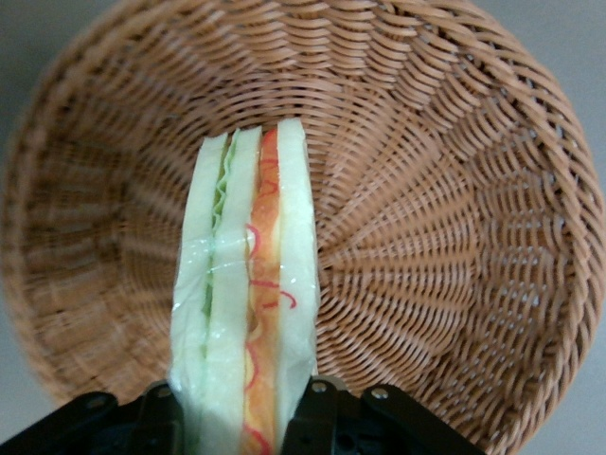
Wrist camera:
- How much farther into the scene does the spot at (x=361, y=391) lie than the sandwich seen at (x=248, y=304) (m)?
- 0.120 m
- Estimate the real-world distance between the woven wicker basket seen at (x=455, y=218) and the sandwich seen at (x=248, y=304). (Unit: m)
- 0.141 m
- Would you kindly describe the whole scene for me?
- A black gripper is holding a sandwich in clear wrapping, with white bread, a green leafy layer and an orange filling. Below it is a round, brown woven wicker basket that is otherwise empty. The basket rests on a plain grey surface.
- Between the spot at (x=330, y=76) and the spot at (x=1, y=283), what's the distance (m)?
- 0.200 m
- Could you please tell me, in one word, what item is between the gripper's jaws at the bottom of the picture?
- Sandwich
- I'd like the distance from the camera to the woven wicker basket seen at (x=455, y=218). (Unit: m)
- 0.207 m
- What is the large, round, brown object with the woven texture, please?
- It is a wicker basket.
